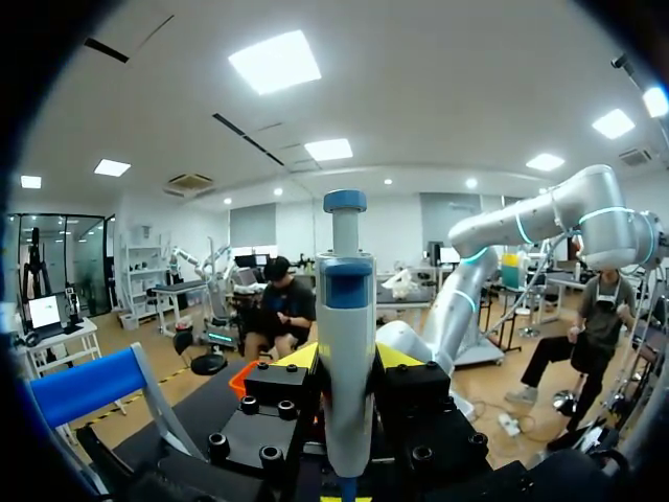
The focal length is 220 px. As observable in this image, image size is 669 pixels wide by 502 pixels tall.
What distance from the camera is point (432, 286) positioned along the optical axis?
4.285 m

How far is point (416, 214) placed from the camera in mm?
5076

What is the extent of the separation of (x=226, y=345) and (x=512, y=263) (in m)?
4.882

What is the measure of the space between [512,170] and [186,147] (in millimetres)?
5353

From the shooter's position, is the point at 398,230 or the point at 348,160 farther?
the point at 398,230

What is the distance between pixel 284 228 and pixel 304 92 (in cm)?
398.6

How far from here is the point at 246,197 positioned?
4505 millimetres

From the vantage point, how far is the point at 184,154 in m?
2.206

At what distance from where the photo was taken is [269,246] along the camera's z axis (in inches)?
211.93

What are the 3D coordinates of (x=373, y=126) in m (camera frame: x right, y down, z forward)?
(0.340, -1.635, 2.302)

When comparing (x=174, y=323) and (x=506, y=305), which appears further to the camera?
(x=174, y=323)

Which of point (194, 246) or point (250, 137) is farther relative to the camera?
point (194, 246)

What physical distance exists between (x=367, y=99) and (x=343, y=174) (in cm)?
205.9

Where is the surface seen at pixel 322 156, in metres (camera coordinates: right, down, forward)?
(-0.344, -1.581, 3.055)

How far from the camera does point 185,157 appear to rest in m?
2.294

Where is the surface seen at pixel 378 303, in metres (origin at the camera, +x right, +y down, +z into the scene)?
(0.260, 0.327, 1.696)

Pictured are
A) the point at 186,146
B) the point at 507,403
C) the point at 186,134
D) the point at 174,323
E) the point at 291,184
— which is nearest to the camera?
the point at 507,403

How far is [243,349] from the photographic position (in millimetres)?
2249

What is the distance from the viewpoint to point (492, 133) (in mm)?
2052

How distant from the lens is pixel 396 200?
5087 millimetres

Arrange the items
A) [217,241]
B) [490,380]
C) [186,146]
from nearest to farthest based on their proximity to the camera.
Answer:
[490,380], [186,146], [217,241]

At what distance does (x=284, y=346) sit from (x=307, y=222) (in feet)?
13.463

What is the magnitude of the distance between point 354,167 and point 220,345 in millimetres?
3449
